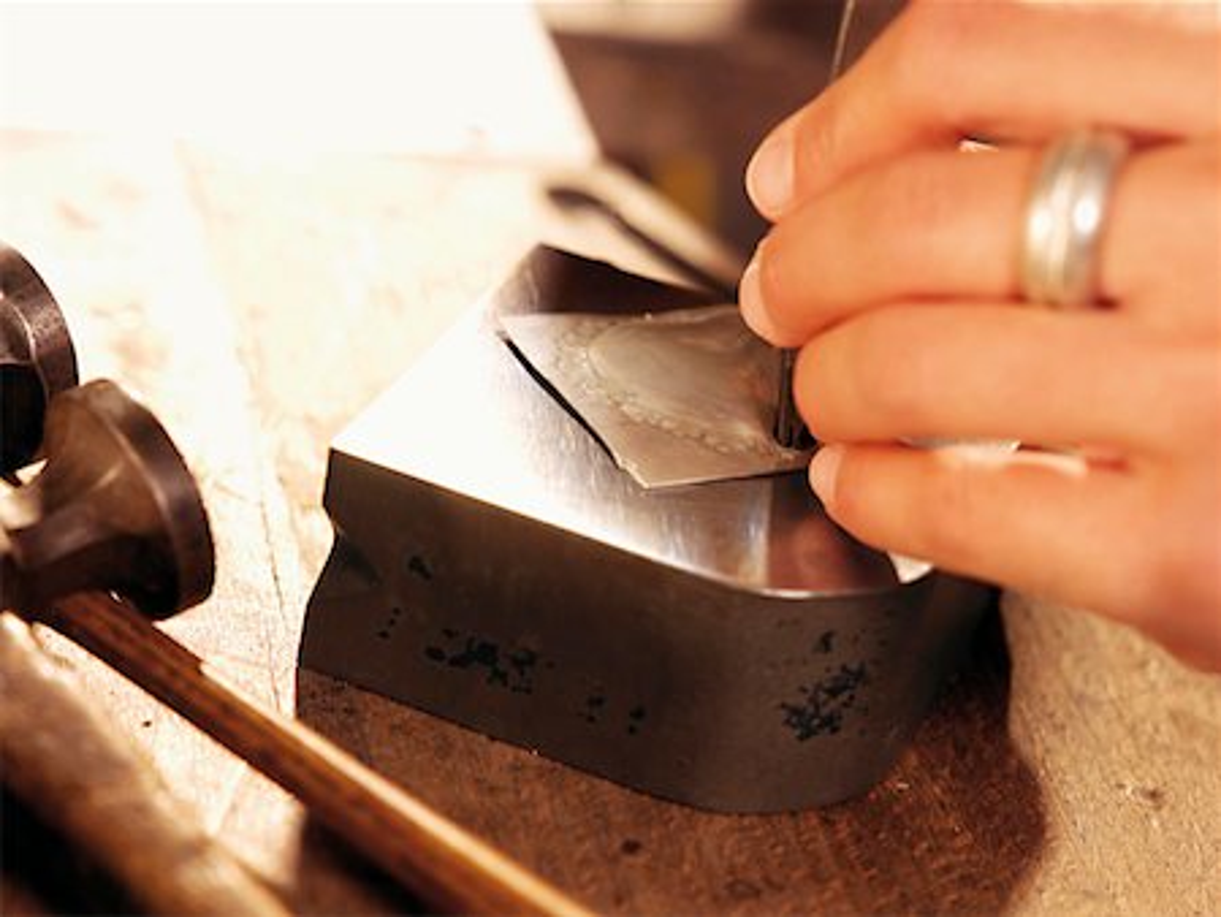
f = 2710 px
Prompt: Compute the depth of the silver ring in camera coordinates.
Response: Approximately 309 millimeters

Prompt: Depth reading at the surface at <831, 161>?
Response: Approximately 339 millimeters

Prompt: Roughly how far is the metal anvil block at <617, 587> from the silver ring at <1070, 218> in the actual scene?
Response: Approximately 71 millimeters

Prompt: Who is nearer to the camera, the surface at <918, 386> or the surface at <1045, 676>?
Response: The surface at <918, 386>

